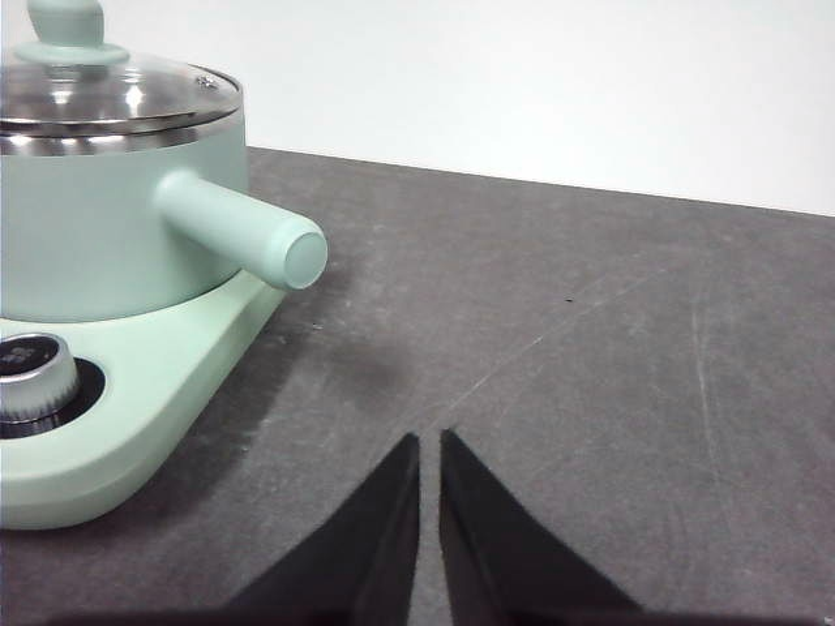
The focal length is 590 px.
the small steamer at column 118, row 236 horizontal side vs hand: left
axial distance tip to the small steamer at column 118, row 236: 15.7 cm
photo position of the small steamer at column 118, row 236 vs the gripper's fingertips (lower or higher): higher
